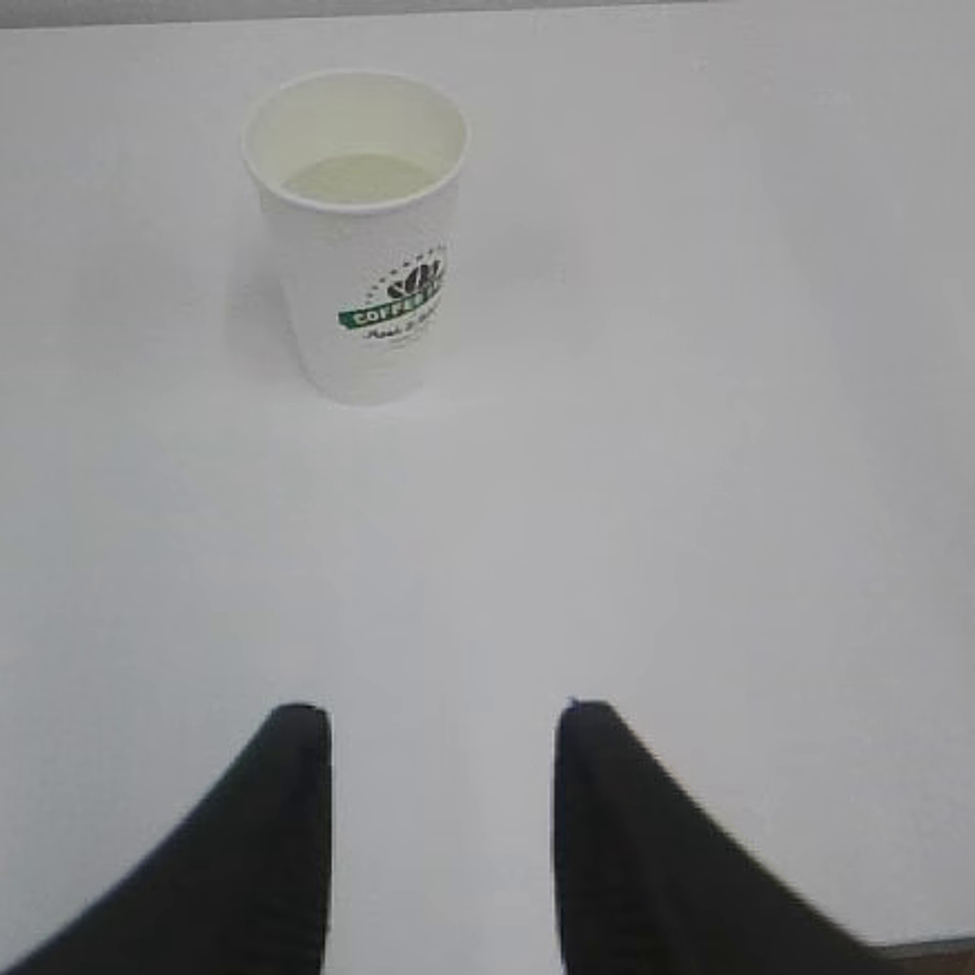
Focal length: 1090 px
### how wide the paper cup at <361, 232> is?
I'd say 6.8 centimetres.

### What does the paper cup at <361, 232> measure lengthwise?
It's about 13.3 centimetres long.

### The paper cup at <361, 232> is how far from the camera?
Roughly 39.4 centimetres.

